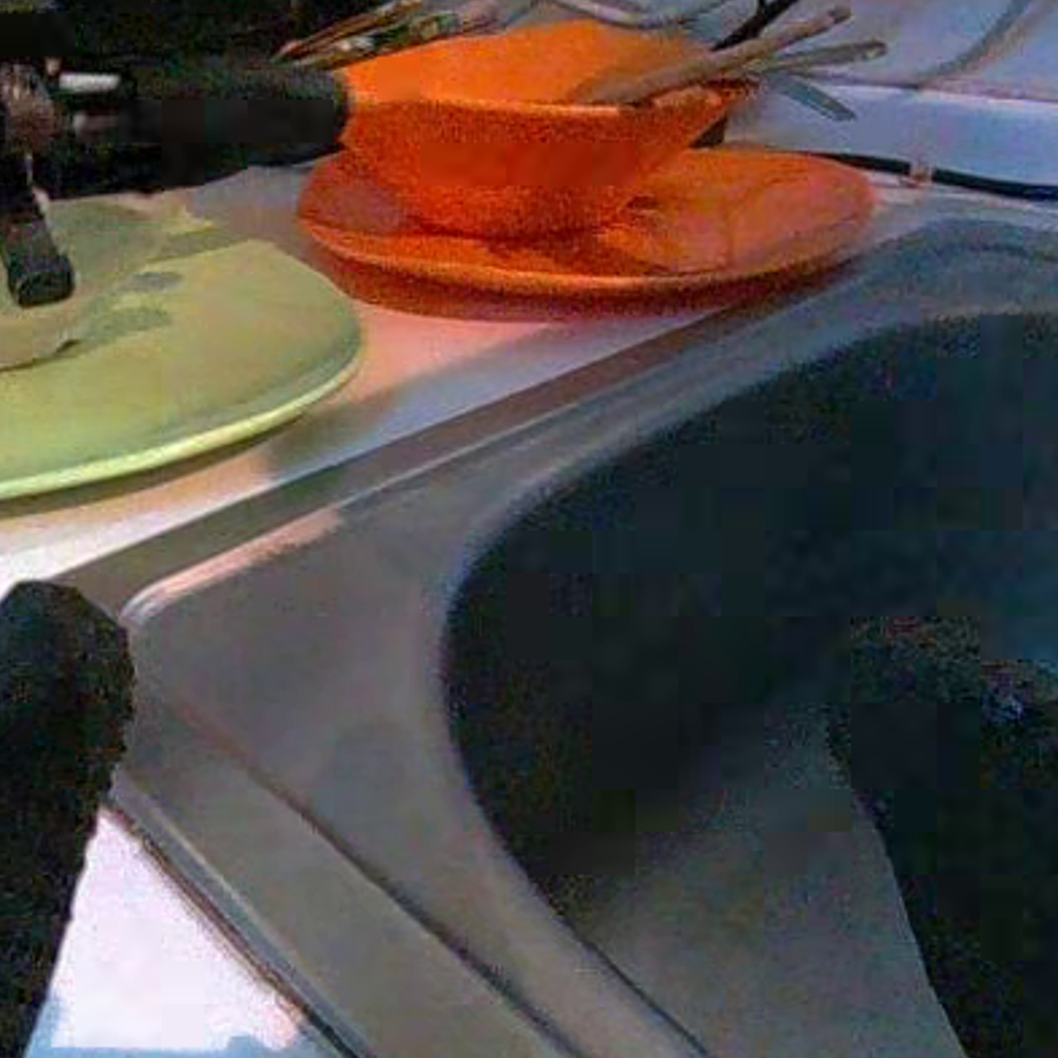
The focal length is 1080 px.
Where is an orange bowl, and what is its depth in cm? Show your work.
Location: (464, 127)
Endpoints: (359, 156), (732, 103)
Apparent size = sqrt((732 - 359)^2 + (156 - 103)^2) = 377 px
True size ≈ 13.1 cm
Distance = focal length * true size / apparent size = 1080 * 13.1 / 377 = 37.5 cm
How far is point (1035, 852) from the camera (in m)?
0.075
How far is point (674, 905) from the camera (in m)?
0.347
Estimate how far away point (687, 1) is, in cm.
53.4
